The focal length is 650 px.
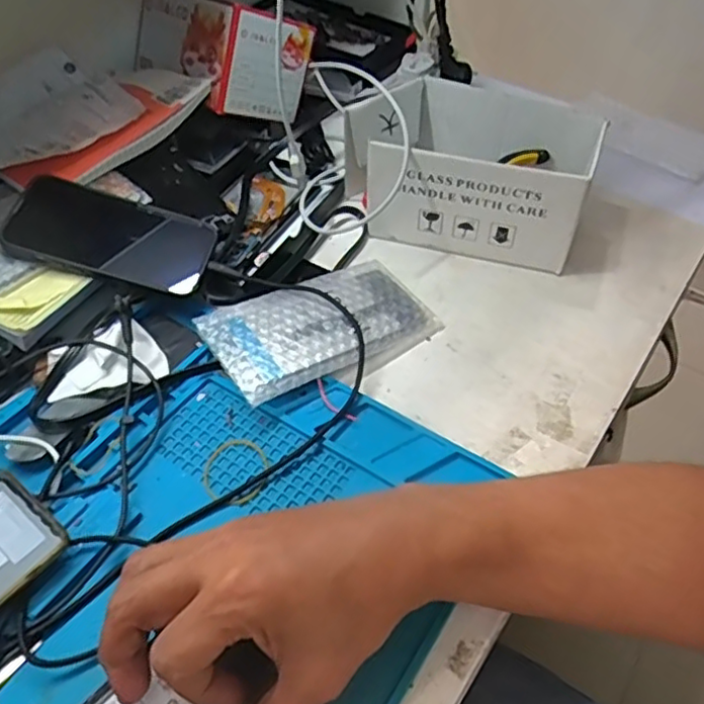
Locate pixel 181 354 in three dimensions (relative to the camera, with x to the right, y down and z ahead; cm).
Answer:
(-12.7, 0.2, 48.5)

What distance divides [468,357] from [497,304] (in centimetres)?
6.4

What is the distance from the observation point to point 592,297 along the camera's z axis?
0.54 metres

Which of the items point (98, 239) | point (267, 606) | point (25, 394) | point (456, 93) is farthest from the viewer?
point (456, 93)

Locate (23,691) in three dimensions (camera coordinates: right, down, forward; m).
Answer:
(-0.170, 0.176, 0.336)

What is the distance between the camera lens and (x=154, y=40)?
2.226ft

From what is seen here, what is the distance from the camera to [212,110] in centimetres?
62.2

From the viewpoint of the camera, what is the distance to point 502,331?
51.3 centimetres

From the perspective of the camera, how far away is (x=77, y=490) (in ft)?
1.34

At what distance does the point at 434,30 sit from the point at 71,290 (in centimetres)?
54.5

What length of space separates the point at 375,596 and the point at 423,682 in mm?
82

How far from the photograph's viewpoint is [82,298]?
1.632 ft

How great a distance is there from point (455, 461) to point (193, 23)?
0.49 meters

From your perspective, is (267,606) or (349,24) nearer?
(267,606)

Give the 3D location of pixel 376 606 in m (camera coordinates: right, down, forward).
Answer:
(0.011, 0.117, 0.299)

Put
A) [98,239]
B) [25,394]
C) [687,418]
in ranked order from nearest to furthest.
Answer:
1. [25,394]
2. [98,239]
3. [687,418]

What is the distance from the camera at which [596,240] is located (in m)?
0.59

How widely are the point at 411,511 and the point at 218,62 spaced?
0.48 meters

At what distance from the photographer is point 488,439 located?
44.4cm

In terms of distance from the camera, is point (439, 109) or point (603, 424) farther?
point (439, 109)

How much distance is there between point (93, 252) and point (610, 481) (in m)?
0.40

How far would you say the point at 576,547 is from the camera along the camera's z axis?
0.33 m

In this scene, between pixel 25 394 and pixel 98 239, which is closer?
pixel 25 394
